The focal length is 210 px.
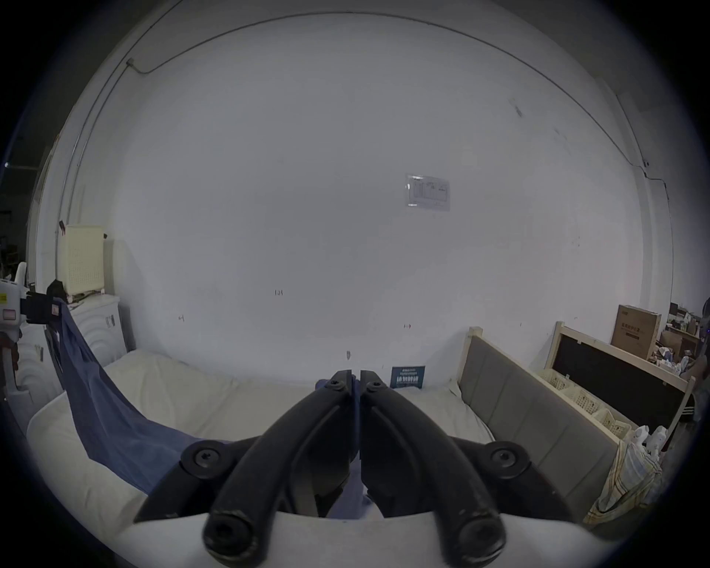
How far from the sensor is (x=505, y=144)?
856 mm

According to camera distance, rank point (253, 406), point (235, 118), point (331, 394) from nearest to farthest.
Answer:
1. point (331, 394)
2. point (253, 406)
3. point (235, 118)

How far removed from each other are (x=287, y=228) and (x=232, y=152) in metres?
0.559

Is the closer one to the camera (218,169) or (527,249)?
(218,169)

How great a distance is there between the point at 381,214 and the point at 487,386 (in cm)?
86.8

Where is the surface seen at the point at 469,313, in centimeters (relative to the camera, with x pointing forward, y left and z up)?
(97.1, -59.1, -14.9)

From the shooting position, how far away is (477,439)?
54.2cm

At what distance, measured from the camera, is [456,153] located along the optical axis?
86.9cm

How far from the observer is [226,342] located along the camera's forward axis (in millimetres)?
954

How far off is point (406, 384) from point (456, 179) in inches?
42.68

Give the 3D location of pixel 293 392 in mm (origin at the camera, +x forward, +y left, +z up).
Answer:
(883, 289, -513)

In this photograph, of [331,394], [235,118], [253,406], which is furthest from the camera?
[235,118]

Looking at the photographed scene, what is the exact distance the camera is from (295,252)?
916 millimetres

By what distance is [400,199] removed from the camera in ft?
2.948

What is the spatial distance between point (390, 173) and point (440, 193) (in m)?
0.259

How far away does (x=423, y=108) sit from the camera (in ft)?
2.715

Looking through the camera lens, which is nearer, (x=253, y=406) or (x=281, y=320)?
(x=253, y=406)

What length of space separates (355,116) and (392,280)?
2.770ft

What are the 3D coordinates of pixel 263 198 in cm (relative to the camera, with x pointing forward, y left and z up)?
(88.0, 42.9, 40.6)

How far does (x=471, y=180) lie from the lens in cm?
88.9

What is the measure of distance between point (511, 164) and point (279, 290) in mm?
1464

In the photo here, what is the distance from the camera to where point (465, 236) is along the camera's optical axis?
92.5 cm

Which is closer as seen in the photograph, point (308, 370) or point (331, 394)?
point (331, 394)
